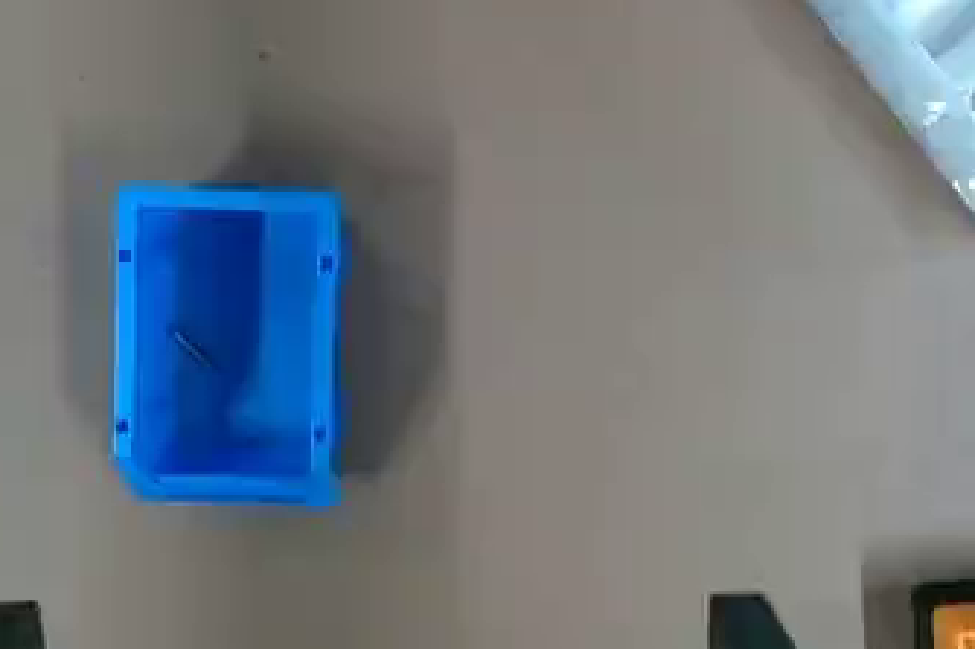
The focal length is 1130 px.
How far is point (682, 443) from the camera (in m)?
0.649
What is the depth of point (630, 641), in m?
0.659
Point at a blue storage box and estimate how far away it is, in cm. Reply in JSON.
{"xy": [228, 275], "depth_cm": 64.5}
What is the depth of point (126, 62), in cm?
63.7
